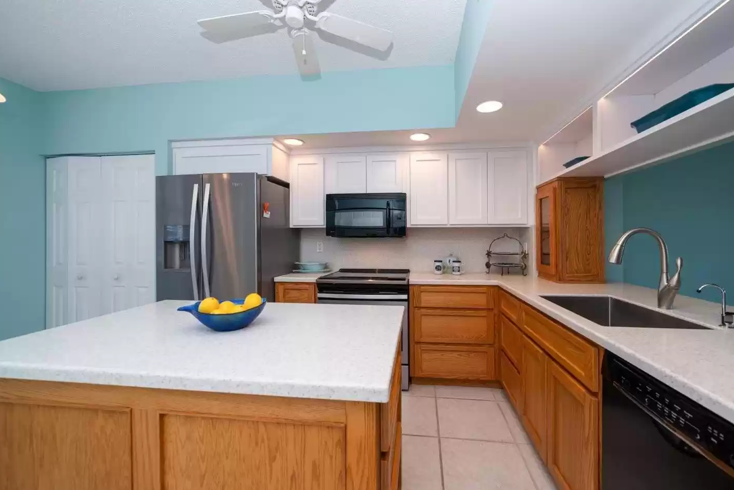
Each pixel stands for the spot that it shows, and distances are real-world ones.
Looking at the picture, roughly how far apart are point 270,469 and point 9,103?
401 cm

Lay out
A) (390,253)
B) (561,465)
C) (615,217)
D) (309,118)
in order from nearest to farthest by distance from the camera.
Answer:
1. (561,465)
2. (615,217)
3. (309,118)
4. (390,253)

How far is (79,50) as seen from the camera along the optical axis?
2.45m

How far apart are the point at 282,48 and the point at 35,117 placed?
2633 millimetres

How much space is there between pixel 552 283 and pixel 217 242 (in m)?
2.73

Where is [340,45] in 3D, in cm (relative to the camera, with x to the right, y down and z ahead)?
(-17, -143, 218)

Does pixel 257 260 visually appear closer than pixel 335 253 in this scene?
Yes

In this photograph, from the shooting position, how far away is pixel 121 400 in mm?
852

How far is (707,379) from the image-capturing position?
0.65m

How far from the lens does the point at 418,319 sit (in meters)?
2.52

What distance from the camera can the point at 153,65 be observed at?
2625 mm

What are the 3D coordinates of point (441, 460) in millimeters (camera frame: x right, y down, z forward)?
(440, 1244, 1662)

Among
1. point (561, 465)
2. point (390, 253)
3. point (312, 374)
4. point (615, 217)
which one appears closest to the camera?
point (312, 374)

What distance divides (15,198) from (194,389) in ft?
11.7

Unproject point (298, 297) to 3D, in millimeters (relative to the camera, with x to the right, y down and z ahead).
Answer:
(-606, 483, 2735)

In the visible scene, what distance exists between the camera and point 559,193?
7.13ft

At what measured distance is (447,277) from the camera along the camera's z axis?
2.61m

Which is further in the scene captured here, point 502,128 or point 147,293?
point 147,293

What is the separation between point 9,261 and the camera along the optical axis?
113 inches

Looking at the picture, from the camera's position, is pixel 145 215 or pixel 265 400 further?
pixel 145 215

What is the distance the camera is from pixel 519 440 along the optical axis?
5.80ft

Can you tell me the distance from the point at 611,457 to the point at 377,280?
1.84 m

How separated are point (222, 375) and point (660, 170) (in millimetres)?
2449
